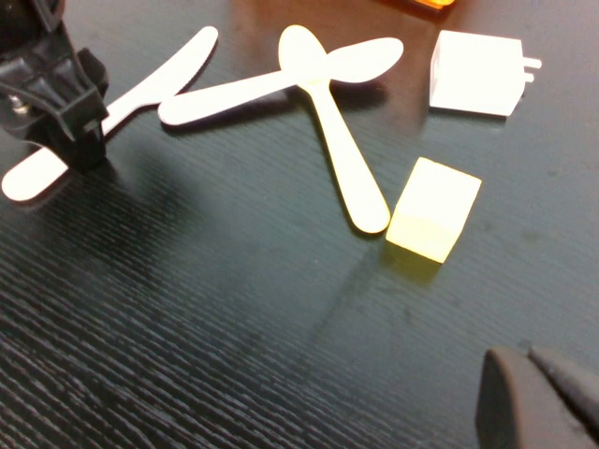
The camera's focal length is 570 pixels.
(1) Length of the straight line joining pixel (404, 40) and the knife near (160, 79) (mm)? Digits only.
Solution: 174
(2) the depth at the knife near (160, 79) (mm)? Digits only.
Solution: 379
(3) How much distance separates the camera from pixel (404, 40) (mm)? Digits only.
Solution: 410
(4) How far is it from pixel (187, 268) over to pixel (347, 238) (mm)? Digits only.
Solution: 92
(5) Guess how far pixel (76, 365) is from the lens. Answer in mm. Digits only.
Solution: 282
(6) In this picture, how far from the camera is pixel (347, 238) (mm)? Digits only.
Solution: 325
(7) Give me the depth of pixel (296, 107). Answer in mm. Digits only.
Solution: 373
